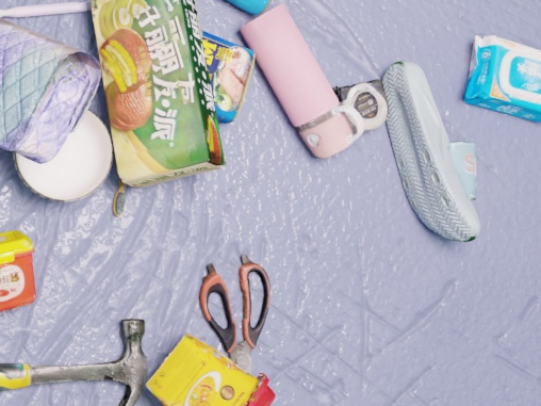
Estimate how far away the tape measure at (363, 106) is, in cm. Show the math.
Edge pixels: (357, 83), (371, 131)
Real span parallel to the image plane ≈ 6.5 cm
Span in the image = √((371 − 357)² + (131 − 83)²) = 50 px
Focal length ≈ 980 px
Depth = focal length × real span / span in the image = 980 × 6.5 / 50 = 127.4 cm
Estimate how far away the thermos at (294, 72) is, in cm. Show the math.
Edge pixels: (256, 16), (345, 149)
Real span parallel to the image plane ≈ 20.2 cm
Span in the image = √((345 − 256)² + (149 − 16)²) = 160 px
Depth = focal length × real span / span in the image = 980 × 20.2 / 160 = 123.7 cm
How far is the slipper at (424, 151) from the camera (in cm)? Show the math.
Edge pixels: (398, 61), (454, 241)
Real span parallel to the image plane ≈ 24.2 cm
Span in the image = √((454 − 398)² + (241 − 61)²) = 189 px
Depth = focal length × real span / span in the image = 980 × 24.2 / 189 = 125.5 cm
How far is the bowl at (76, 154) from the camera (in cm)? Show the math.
Edge pixels: (24, 182), (108, 130)
Real span parallel to the image plane ≈ 11.7 cm
Span in the image = √((108 − 24)² + (182 − 130)²) = 99 px
Depth = focal length × real span / span in the image = 980 × 11.7 / 99 = 115.8 cm
